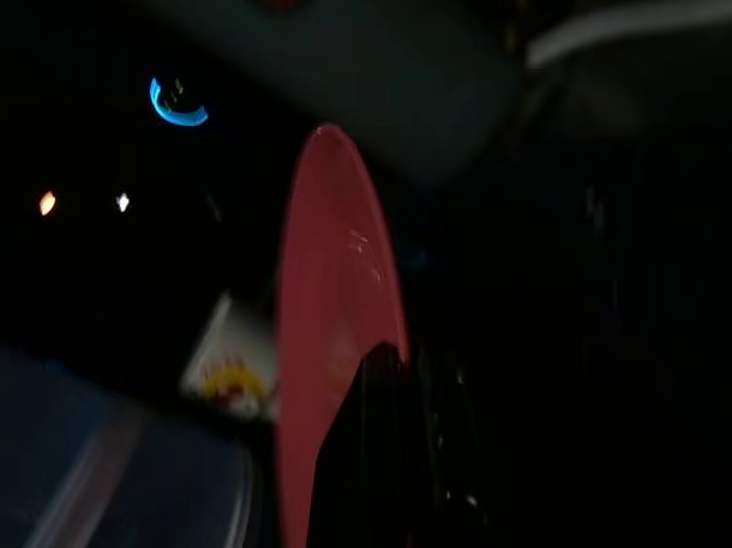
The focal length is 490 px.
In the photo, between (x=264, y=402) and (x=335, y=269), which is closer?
(x=335, y=269)

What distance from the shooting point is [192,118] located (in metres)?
0.410

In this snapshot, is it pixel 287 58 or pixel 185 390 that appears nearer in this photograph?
pixel 287 58

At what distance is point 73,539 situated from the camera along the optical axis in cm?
27.0

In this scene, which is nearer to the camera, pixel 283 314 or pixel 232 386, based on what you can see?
pixel 283 314

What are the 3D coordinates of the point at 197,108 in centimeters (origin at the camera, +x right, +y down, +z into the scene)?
(-14.1, -13.8, 40.8)

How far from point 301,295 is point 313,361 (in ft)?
0.110

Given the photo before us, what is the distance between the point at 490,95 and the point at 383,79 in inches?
2.75

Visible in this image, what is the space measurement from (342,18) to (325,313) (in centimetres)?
16.7

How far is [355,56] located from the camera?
0.920 ft

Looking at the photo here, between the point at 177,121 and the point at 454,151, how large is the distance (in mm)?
240

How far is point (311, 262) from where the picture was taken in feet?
0.769

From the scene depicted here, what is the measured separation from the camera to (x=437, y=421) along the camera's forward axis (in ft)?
0.246

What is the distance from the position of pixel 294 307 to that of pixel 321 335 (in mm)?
31

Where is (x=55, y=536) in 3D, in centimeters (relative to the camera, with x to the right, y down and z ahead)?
(-17.0, 14.4, 26.6)

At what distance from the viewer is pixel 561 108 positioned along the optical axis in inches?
12.66

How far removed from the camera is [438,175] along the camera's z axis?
0.329 meters

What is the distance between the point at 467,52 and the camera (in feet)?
0.977

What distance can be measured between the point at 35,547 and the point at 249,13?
313 millimetres

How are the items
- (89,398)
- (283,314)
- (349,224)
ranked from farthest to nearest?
(89,398), (283,314), (349,224)

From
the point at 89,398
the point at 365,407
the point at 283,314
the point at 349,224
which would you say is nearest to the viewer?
the point at 365,407

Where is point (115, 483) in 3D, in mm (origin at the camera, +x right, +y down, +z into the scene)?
(-154, 129, 297)

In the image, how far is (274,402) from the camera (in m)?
0.378
